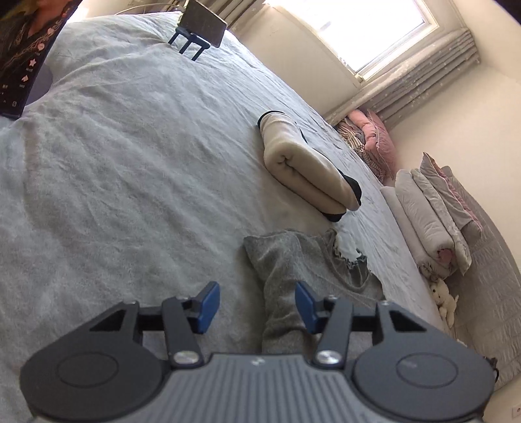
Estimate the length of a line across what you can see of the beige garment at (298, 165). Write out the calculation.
Actual size ≈ 21.1 cm
Opposite edges: (259, 123), (343, 213)
Size in pixels = √((343 − 259)² + (213 − 123)²) = 123 px
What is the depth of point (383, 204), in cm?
112.2
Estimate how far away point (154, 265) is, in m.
0.141
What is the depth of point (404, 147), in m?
2.097
